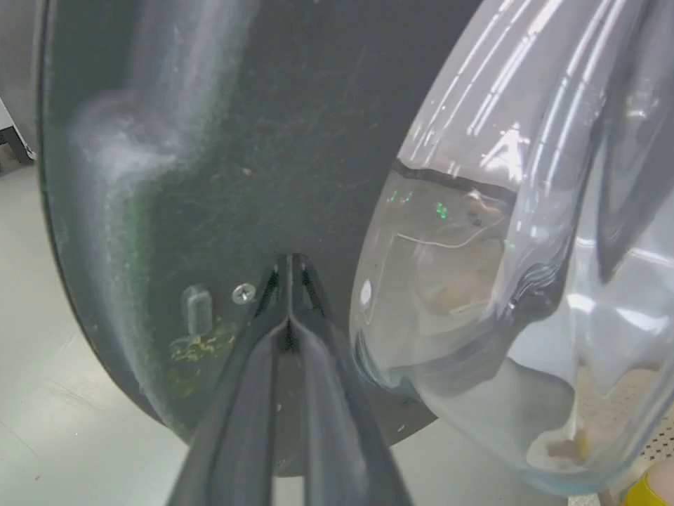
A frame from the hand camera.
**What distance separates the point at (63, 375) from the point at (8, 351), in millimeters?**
153 mm

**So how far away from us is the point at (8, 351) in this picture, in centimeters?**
66.2 cm

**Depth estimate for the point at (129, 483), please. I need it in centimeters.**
51.7 cm

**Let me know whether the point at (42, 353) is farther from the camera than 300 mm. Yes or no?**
Yes

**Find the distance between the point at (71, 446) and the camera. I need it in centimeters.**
55.2 cm

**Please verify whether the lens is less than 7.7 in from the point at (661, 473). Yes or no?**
No

